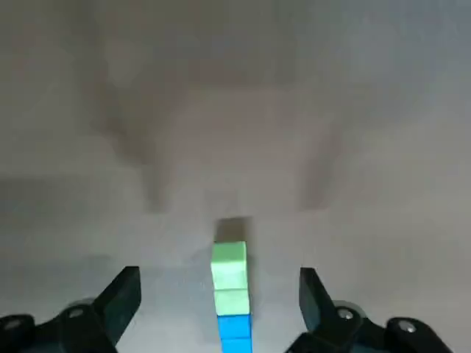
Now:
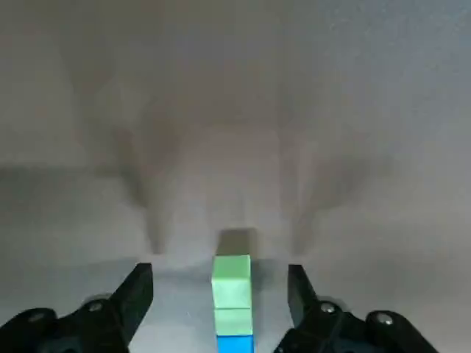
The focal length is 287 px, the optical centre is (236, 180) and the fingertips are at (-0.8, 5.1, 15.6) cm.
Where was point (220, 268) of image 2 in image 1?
[218, 254]
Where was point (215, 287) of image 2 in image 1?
[215, 271]
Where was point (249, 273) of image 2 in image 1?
[245, 257]
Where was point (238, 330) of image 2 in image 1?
[236, 310]
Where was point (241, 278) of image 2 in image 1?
[238, 262]
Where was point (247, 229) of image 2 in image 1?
[244, 217]
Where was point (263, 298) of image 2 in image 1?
[260, 277]
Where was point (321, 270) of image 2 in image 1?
[324, 257]
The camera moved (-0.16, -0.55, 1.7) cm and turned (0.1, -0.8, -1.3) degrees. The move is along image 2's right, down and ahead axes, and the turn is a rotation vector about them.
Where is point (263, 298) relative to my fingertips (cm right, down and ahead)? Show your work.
Same point in image 1: (260, 277)
Lens distortion: small
With the camera's turn undone = (260, 277) rotated by (-0.1, 0.8, 1.3) degrees = (262, 278)
Parallax in y = 278 − 298 = -20 px
Pixels from centre = 278 − 180 = 98 px
Depth = (focal length × move down − pixels from centre × move ahead) ÷ parallax = (287 × (-0.55) − 98 × 1.7) ÷ (-20) = (-157.85 − 166.6) ÷ (-20) = -324.45 ÷ (-20) = 16.2 cm
Right of the camera = (x − centre x) × depth ÷ focal length = (263 − 236) × 16.2 ÷ 287 = 1.5 cm
Down from the camera = (y − centre y) × depth ÷ focal length = (298 − 180) × 16.2 ÷ 287 = 6.7 cm
Offset = (right, down, depth) − fingertips = (1.5, 6.7, 16.2) − (-0.8, 5.1, 15.6) = (2.3, 1.6, 0.6) cm
Is that point where the fingertips would close? maybe
